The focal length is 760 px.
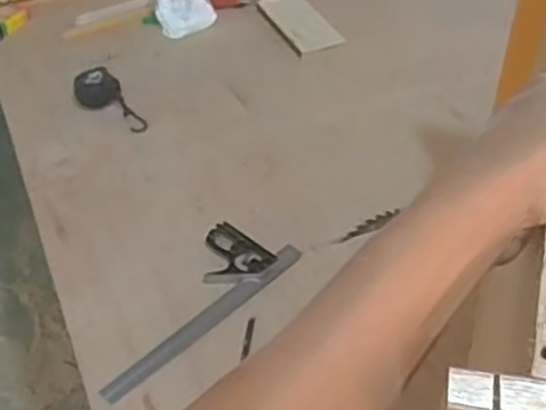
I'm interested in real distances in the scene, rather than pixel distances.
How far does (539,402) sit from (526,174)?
9.8 centimetres

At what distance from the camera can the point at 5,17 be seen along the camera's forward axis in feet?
4.54

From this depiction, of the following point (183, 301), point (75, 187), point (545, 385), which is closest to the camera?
point (545, 385)

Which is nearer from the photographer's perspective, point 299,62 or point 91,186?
point 91,186

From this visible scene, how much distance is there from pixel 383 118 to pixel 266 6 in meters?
0.39

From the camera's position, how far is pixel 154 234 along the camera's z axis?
0.98 meters

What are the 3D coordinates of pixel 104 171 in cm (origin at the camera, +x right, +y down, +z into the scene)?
(-24.1, -4.8, 107.8)

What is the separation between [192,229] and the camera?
0.98 metres

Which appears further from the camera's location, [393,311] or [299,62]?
[299,62]

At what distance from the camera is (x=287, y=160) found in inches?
42.52

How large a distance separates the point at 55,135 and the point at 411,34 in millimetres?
594

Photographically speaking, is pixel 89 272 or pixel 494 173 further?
pixel 89 272

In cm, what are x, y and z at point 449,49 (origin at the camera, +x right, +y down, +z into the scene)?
(26.9, -23.7, 121.7)

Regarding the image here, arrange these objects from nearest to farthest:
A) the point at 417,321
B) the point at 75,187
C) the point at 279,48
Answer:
1. the point at 417,321
2. the point at 75,187
3. the point at 279,48

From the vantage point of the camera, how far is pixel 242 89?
123.0 centimetres

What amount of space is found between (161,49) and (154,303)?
1.861ft

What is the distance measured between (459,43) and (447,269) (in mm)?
969

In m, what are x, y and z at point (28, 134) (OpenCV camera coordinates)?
(-0.371, -0.107, 1.139)

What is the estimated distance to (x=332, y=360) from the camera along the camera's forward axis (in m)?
0.29

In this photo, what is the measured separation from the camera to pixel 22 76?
4.179 feet

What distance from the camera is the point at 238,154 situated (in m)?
1.10

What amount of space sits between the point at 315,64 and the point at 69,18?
0.47m

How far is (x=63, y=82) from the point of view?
4.101ft
